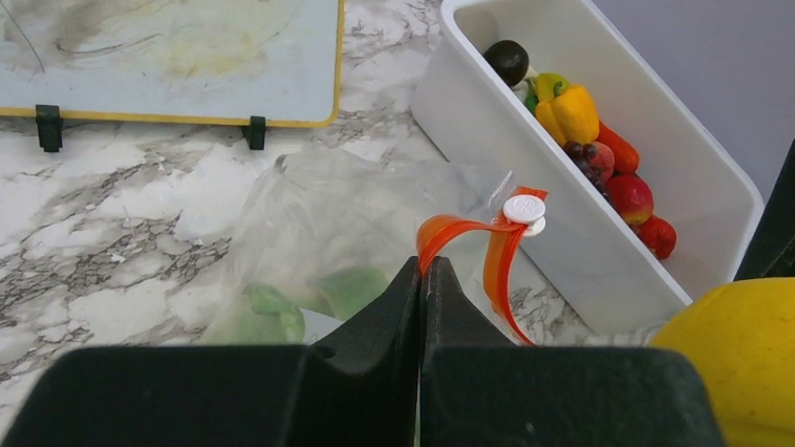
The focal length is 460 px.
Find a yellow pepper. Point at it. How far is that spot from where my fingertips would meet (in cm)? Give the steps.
Where the fingertips would meet: pixel (425, 265), depth ≈ 14.9 cm
Yellow pepper: pixel (565, 113), depth ≈ 58.8 cm
Ahead = object depth − fingertip depth = 58.8 − 14.9 = 43.9 cm
Right of the fingertips ≈ 16.0 cm
Down from the fingertips ≈ -14.2 cm
Straight-line distance = √(ahead² + right² + down²) = √(43.9² + 16.0² + (-14.2)²) = 48.8 cm
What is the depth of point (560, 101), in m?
0.589
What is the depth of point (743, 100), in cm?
61.6
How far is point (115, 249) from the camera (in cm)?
33.8
